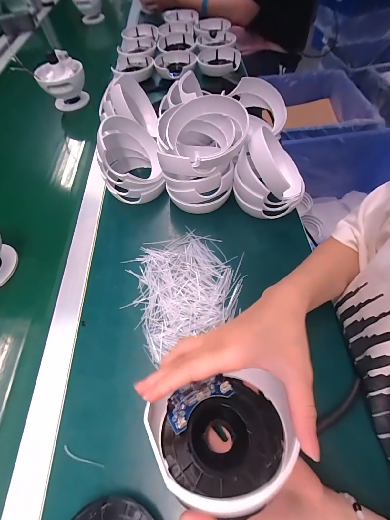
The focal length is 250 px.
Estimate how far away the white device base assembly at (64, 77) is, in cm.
63.9
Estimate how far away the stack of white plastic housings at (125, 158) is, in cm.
43.4
